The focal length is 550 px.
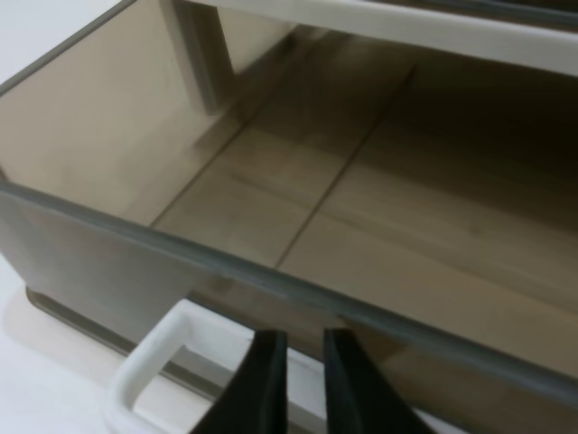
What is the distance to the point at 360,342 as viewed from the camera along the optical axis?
0.374 feet

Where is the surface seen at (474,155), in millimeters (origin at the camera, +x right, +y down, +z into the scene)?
(93, -32, 282)

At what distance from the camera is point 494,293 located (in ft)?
0.729

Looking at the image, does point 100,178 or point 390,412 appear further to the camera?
point 100,178

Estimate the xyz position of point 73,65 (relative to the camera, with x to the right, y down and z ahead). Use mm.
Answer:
(-89, -63, 228)

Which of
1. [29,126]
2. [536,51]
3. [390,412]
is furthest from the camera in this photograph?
[29,126]

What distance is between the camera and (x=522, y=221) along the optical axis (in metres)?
0.246

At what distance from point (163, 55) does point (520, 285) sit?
7.63 inches

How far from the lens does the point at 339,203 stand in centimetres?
26.7

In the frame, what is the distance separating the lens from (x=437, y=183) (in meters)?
0.271

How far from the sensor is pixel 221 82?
313 mm

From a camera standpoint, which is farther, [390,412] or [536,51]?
[536,51]

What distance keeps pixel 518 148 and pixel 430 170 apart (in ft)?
0.153

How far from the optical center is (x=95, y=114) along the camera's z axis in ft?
0.802

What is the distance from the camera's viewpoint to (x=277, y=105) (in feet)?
1.070

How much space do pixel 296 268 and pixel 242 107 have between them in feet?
0.404
